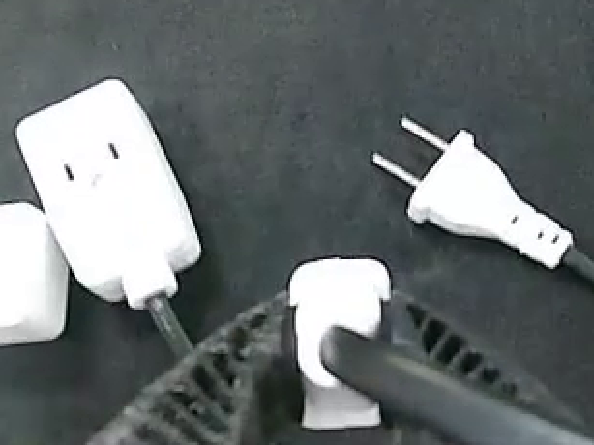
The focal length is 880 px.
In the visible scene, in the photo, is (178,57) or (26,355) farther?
(178,57)

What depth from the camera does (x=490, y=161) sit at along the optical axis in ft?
0.703

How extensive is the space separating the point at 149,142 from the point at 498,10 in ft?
0.331

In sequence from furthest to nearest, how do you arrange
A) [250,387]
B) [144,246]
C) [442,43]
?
1. [442,43]
2. [144,246]
3. [250,387]

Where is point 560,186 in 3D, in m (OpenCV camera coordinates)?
(0.066, -0.009, 0.216)

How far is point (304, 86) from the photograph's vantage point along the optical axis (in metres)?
0.241

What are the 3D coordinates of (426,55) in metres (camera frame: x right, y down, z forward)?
(0.035, -0.046, 0.237)

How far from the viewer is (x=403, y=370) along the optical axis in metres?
0.101

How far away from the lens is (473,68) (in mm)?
233

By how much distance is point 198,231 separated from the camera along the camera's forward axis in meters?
0.231

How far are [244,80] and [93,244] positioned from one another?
6.3 centimetres

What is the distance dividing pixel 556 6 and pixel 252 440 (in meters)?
0.172

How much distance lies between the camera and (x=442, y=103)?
23.1 cm

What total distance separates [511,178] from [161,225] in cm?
8.7

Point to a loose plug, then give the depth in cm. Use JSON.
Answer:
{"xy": [473, 198], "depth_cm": 21.1}

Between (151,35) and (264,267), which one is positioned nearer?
(264,267)

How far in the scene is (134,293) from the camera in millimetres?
213

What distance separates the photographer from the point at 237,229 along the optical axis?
0.752ft
